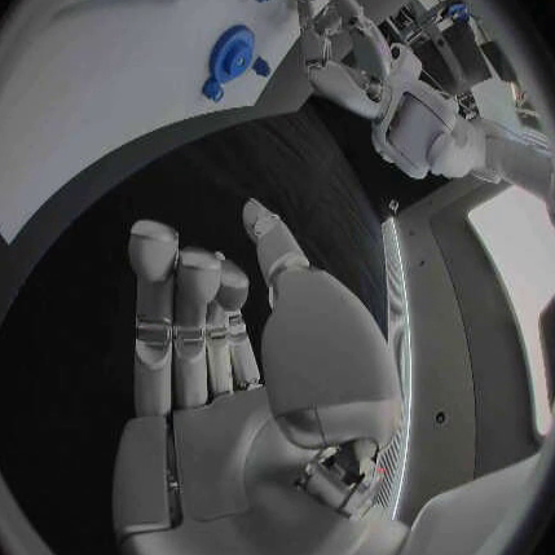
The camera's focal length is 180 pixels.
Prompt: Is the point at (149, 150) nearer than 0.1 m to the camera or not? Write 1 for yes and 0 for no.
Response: 0

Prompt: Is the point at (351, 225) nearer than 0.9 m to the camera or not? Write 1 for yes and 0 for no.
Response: 0

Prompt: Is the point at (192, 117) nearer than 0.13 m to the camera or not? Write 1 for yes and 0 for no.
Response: 0

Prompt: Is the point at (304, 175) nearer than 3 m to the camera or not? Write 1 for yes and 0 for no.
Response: 1

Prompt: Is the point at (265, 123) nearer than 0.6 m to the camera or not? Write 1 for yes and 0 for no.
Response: 0

